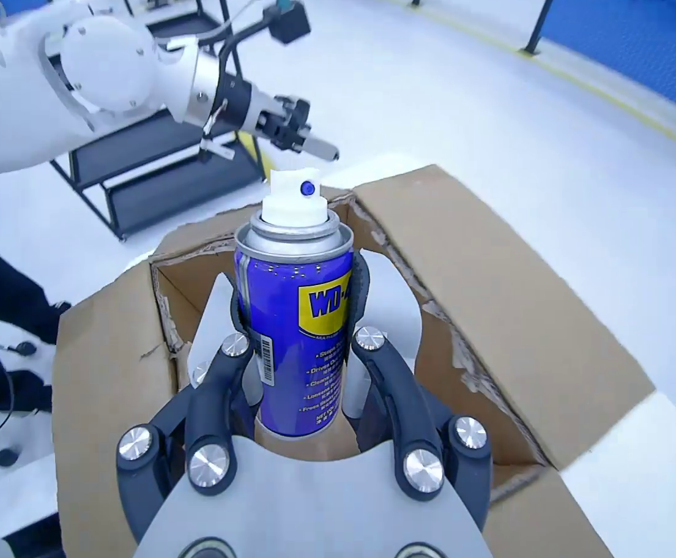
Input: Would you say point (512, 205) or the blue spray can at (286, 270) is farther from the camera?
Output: point (512, 205)
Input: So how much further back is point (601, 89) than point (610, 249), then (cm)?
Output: 75
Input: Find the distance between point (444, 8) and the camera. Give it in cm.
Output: 277
